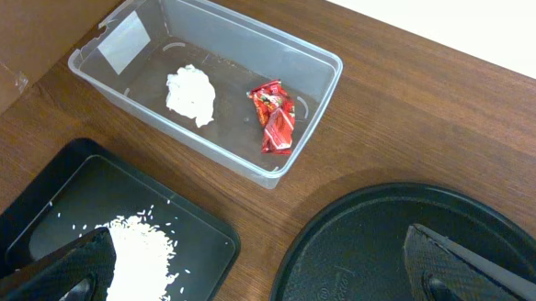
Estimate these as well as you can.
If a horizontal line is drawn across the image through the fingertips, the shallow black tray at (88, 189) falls above it.
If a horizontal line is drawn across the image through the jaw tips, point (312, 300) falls below it.
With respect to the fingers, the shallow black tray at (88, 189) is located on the left.
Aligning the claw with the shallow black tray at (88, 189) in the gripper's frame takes 23.4 cm left and 16.8 cm down.
